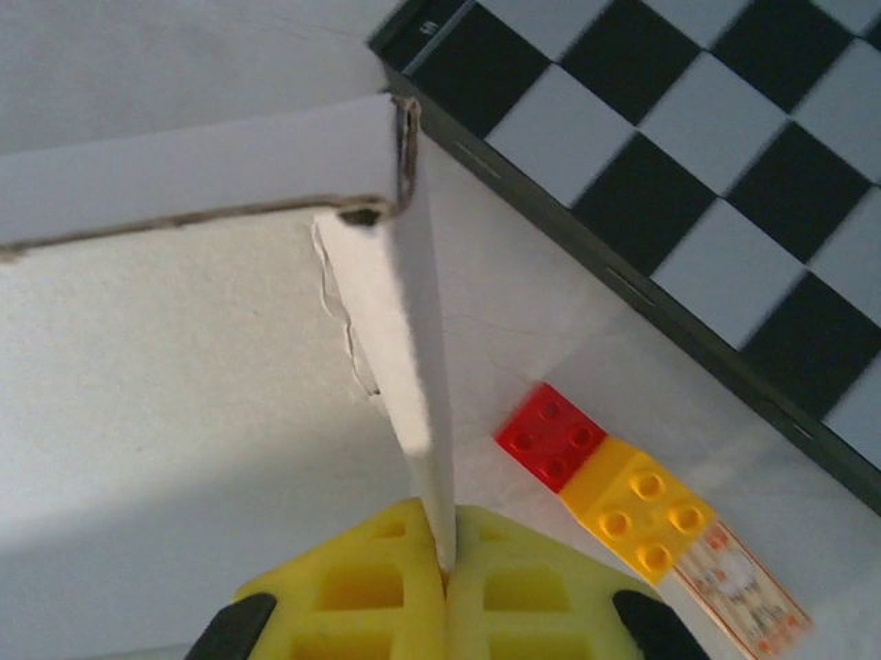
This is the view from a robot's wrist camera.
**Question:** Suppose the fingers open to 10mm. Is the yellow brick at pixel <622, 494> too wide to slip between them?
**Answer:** Yep.

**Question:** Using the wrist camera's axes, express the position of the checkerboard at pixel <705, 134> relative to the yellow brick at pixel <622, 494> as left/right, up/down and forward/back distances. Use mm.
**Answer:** right by 39, up by 126, forward by 24

